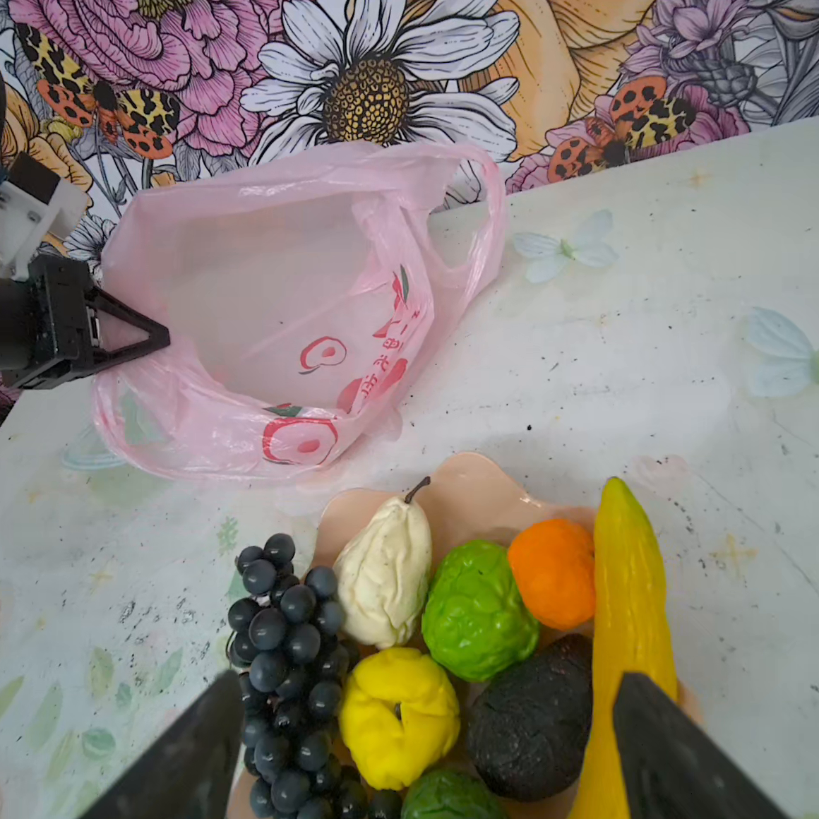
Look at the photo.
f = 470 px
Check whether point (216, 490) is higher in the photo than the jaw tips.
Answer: yes
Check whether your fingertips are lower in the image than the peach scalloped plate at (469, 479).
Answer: yes
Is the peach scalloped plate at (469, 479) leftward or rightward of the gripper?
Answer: right
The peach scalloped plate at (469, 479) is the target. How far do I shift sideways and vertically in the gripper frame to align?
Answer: right: 30 mm and down: 82 mm
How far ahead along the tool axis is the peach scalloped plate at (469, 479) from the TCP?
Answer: 205 mm
